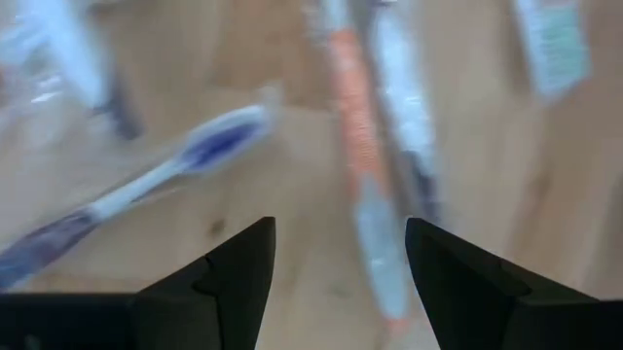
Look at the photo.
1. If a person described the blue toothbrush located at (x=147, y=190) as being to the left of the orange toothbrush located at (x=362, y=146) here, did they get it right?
yes
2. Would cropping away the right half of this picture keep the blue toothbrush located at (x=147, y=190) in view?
yes
